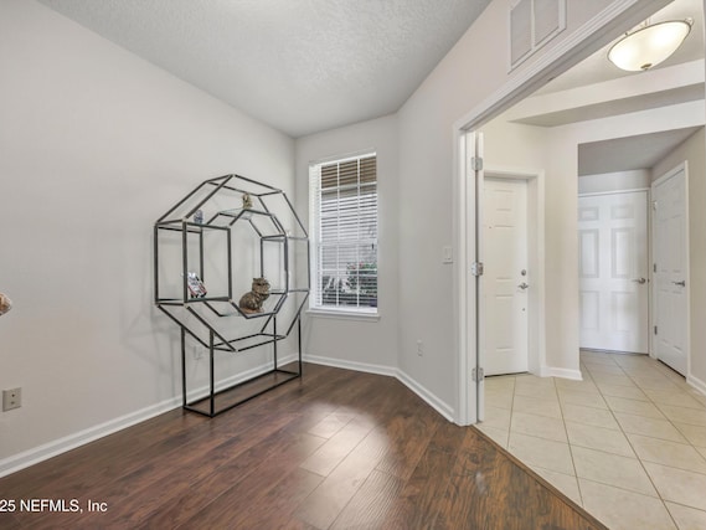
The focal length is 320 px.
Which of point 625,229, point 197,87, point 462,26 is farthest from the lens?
point 625,229

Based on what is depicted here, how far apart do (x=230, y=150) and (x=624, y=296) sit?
15.4 feet

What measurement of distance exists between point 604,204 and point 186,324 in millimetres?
4747

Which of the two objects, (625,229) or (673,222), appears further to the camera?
(625,229)

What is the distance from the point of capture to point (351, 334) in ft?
10.7

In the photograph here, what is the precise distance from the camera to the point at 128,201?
86.3 inches

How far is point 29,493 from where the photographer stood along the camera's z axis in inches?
60.6

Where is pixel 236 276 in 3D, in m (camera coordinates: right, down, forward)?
(-1.05, 0.10, 2.94)

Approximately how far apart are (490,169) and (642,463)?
7.61ft

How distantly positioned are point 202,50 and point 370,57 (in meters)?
1.13

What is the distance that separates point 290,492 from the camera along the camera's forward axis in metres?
1.49

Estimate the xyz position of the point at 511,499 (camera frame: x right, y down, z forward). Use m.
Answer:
(0.71, 1.04, 1.37)

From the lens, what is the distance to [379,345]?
122 inches

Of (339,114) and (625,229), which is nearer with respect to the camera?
(339,114)

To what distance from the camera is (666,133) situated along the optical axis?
270cm

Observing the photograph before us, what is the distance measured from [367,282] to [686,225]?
3.09 metres

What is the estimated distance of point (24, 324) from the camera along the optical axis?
175cm

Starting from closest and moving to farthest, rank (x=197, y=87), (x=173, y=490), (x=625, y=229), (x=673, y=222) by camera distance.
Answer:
(x=173, y=490) → (x=197, y=87) → (x=673, y=222) → (x=625, y=229)

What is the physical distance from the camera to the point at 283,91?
2639 mm

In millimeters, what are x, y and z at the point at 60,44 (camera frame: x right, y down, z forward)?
(-1670, -1266, 1890)

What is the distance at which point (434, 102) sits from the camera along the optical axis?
235 centimetres

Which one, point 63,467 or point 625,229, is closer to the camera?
point 63,467

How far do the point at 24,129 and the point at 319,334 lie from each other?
2631mm
